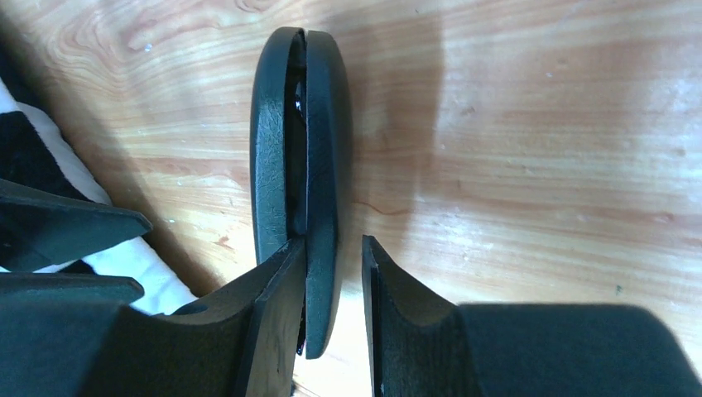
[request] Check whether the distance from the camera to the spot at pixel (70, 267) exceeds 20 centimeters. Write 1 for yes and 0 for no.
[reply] 1
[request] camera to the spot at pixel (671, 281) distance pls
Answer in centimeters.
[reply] 12.0 centimeters.
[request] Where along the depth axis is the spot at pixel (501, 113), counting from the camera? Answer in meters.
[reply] 0.131 meters.
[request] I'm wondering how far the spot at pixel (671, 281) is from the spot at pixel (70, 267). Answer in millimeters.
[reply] 370 millimeters.
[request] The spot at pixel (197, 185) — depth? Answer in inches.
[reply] 10.8 inches.
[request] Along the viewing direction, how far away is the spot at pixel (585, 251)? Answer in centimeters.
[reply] 13.2 centimeters.
